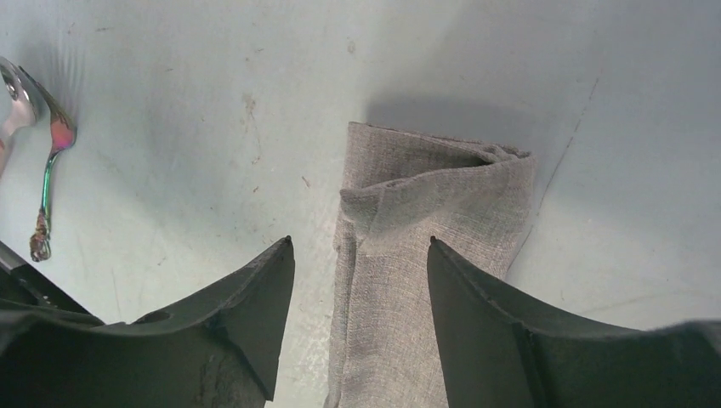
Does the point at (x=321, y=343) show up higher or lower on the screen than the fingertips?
lower
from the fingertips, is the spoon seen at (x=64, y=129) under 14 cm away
no
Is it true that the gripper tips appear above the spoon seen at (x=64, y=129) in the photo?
no
